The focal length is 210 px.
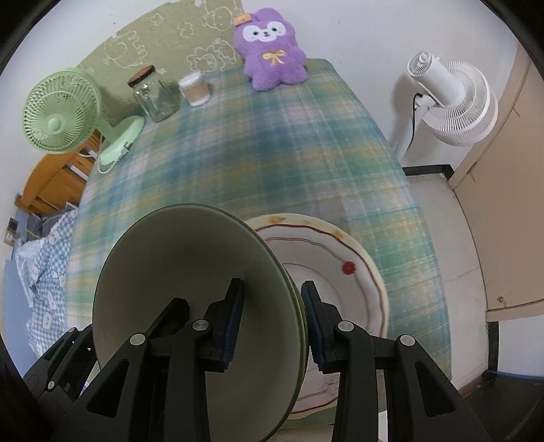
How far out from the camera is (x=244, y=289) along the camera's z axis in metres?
0.11

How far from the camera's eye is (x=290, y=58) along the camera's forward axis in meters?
0.31

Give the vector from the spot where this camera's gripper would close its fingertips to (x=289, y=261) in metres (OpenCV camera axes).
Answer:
(0.017, -0.009, 0.075)

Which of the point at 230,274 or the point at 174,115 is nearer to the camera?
the point at 230,274

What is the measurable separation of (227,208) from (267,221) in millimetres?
87

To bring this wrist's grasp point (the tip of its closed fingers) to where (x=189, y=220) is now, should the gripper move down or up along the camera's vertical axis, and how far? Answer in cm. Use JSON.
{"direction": "up", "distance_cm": 4.3}

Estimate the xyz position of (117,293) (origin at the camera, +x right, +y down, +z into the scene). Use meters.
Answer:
(-0.098, 0.039, 0.104)

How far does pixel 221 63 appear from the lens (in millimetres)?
404

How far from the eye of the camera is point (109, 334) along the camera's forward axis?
3.64 inches

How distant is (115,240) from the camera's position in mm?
303

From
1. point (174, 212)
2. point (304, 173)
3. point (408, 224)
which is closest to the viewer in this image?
point (174, 212)

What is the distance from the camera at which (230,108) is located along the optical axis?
0.36m

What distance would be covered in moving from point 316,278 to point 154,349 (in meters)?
0.16

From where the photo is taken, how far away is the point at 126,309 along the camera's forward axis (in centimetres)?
10.7

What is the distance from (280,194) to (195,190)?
131mm

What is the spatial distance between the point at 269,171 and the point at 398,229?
0.617 feet

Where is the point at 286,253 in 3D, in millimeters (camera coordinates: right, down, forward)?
(16, 20, 200)

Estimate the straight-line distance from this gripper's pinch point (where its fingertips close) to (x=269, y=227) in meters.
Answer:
0.08

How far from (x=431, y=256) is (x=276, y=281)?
0.23 meters

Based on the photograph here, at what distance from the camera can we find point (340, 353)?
64 millimetres

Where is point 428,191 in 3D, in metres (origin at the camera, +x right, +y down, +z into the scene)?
(0.907, -0.240, 0.935)

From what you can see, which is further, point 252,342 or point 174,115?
point 174,115

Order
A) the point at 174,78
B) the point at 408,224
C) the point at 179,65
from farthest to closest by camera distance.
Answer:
the point at 174,78
the point at 179,65
the point at 408,224

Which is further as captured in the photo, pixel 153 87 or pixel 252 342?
pixel 153 87

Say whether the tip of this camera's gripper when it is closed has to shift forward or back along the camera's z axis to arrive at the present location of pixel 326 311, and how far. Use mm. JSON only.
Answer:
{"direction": "back", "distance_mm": 43}

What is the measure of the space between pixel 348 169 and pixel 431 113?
444 millimetres

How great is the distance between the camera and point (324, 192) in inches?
10.19
